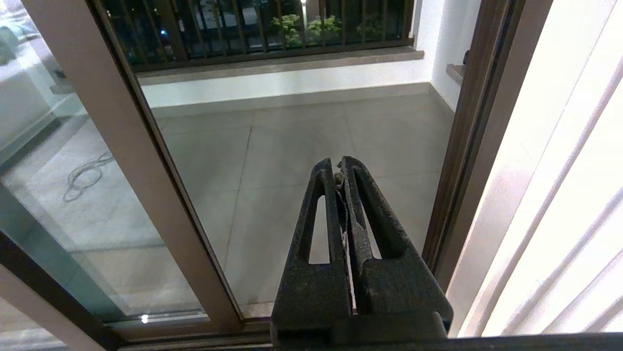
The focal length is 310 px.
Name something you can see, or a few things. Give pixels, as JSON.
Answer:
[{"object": "grey tiled balcony floor", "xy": [292, 146]}, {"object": "door track", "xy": [256, 328]}, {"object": "loose cable", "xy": [82, 178]}, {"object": "glass balcony door", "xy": [116, 112]}]

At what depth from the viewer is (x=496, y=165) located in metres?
0.462

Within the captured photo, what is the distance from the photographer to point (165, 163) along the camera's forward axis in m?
0.571
